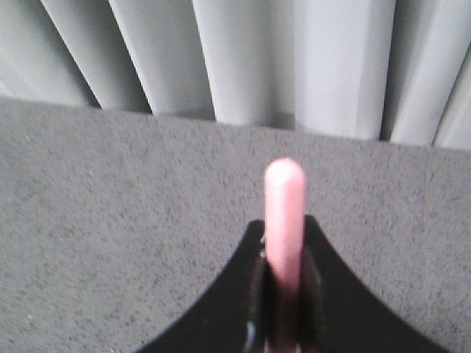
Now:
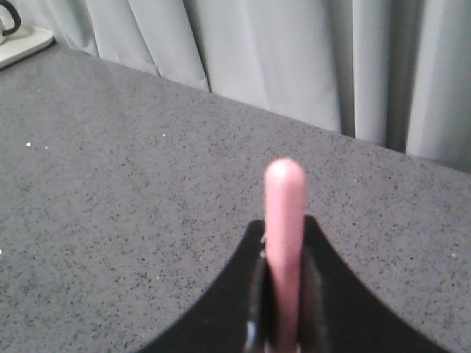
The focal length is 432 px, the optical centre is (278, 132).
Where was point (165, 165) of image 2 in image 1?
out of view
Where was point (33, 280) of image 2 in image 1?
out of view
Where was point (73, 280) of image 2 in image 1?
out of view
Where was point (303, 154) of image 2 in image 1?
[46, 135]
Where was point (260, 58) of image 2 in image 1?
out of view
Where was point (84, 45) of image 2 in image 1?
out of view
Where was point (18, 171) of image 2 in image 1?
out of view
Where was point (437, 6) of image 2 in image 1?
out of view
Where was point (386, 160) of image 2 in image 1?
[125, 123]
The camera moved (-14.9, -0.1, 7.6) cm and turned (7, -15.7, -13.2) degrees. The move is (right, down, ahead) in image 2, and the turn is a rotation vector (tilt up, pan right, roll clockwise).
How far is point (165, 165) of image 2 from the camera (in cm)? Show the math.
In image 1: out of view, so can't triangulate
Depth ≈ 47.8 cm
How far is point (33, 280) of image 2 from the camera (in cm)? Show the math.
In image 1: out of view, so can't triangulate
Depth ≈ 37.3 cm
